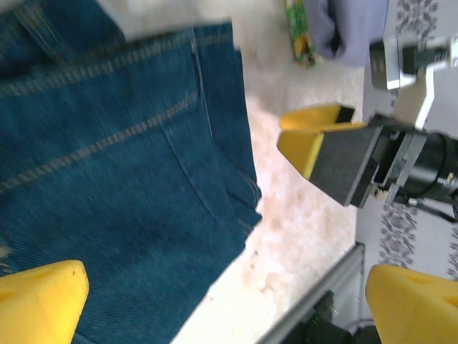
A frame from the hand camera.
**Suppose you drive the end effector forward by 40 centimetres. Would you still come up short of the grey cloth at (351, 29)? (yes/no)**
no

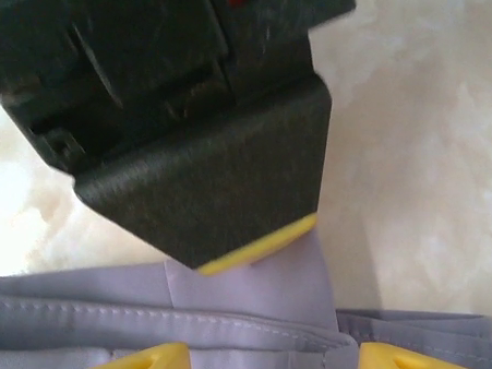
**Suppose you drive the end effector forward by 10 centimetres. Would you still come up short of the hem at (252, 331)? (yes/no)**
no

